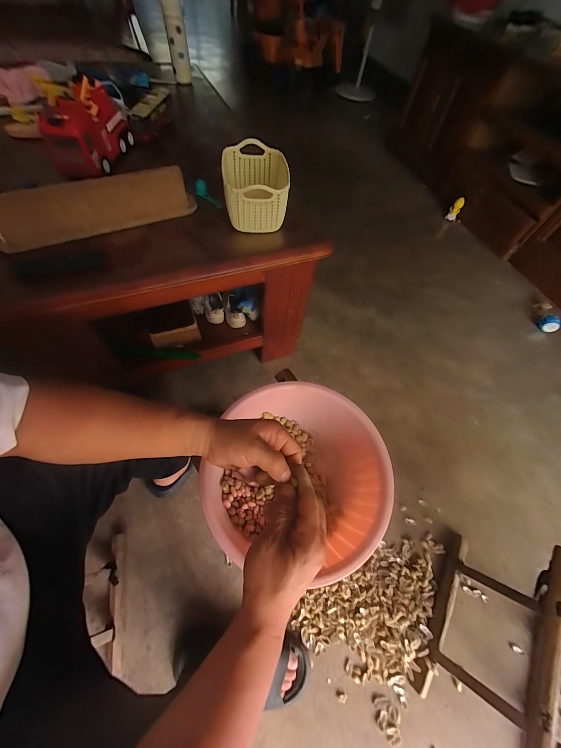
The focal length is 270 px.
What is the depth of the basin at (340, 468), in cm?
48.2
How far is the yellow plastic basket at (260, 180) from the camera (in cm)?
61.7
